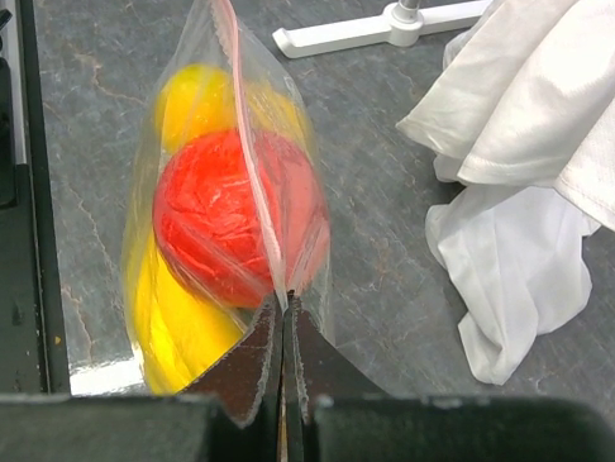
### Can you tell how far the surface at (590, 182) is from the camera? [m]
Looks like 0.252 metres.

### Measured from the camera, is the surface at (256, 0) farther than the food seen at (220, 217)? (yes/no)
yes

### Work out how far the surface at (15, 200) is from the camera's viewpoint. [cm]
Approximately 45.7 centimetres.

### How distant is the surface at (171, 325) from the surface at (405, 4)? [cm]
About 56.5 centimetres.

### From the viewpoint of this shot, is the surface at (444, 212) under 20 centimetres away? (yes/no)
no

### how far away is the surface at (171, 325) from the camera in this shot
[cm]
Somewhere near 24.2 centimetres.

